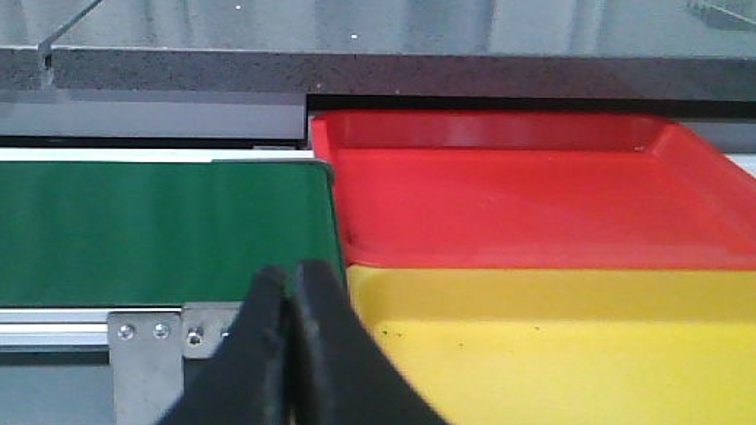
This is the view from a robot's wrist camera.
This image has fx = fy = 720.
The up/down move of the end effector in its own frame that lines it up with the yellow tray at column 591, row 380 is 18.7 centimeters down.
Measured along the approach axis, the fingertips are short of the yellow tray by 21.0 centimeters.
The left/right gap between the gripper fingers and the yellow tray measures 15.4 centimeters right.
